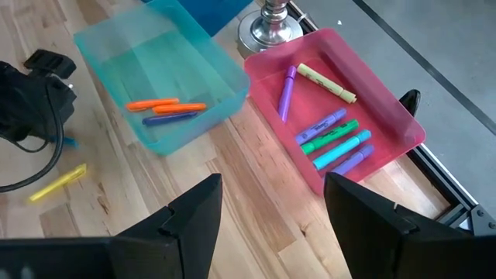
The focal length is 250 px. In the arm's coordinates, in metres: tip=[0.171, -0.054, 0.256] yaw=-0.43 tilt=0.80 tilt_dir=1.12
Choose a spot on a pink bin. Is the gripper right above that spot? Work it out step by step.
Pink bin: pixel (397, 116)
Going straight down, the gripper lands at: (255, 234)
Error right in the picture ~ 0.232 m
Error up in the picture ~ 0.179 m
Picture right, in the arm's axes = (cos(yaw), sin(yaw)) = (cos(-0.43), sin(-0.43)) = (0.909, -0.417)
Picture up, in the arm's axes = (-sin(yaw), cos(yaw)) = (0.417, 0.909)
Move = error right * picture right + error up * picture up = 0.232 * (0.909, -0.417) + 0.179 * (0.417, 0.909) = (0.286, 0.066) m
Target = tip + move = (0.171, -0.054) + (0.286, 0.066) = (0.457, 0.012) m
Distance to move = sqrt(0.286**2 + 0.066**2) = 0.294 m
Lined up (within 0.02 m)? 0.294 >= 0.02, so no
